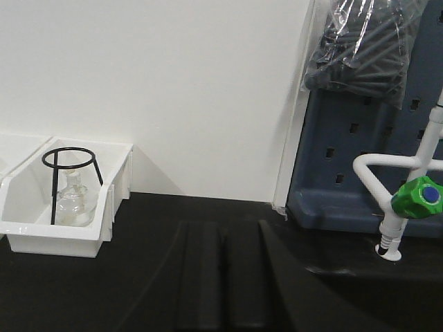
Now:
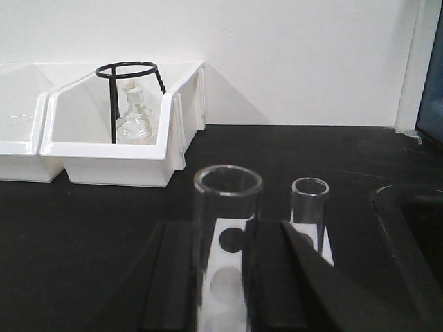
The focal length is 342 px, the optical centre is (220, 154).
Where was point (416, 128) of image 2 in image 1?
[286, 206]
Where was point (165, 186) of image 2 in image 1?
[95, 256]
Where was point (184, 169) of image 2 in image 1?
[111, 240]
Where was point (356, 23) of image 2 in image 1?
[248, 131]
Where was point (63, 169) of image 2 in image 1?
[4, 237]
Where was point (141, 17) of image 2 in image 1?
[82, 106]
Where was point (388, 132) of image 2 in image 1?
[267, 208]
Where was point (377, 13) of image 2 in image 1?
[262, 127]
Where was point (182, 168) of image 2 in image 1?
[109, 239]
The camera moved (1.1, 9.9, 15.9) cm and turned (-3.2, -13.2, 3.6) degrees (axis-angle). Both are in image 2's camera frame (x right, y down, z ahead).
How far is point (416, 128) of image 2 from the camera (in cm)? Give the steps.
In image 1: (286, 206)
Lens distortion: small
Corrected for the turn = (286, 206) rotated by (3.2, 13.2, -3.6) degrees = (375, 183)
Disparity in y = 183 - 128 = 55 px
Pixels from centre = 183 - 154 = 29 px
Depth = (focal length · move down - pixels from centre · move ahead) / disparity = (342 · 9.9 - 29 · 15.9) / 55 = (3385.8 - 461.1) / 55 = 2924.7 / 55 = 53.2 cm
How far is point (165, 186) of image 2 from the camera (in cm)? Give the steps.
In image 1: (95, 256)
Lens distortion: small
Corrected for the turn = (95, 256) rotated by (3.2, 13.2, -3.6) degrees = (185, 236)
Disparity in y = 236 - 186 = 50 px
Pixels from centre = 236 - 154 = 82 px
Depth = (focal length · move down - pixels from centre · move ahead) / disparity = (342 · 9.9 - 82 · 15.9) / 50 = (3385.8 - 1303.8) / 50 = 2082 / 50 = 41.6 cm
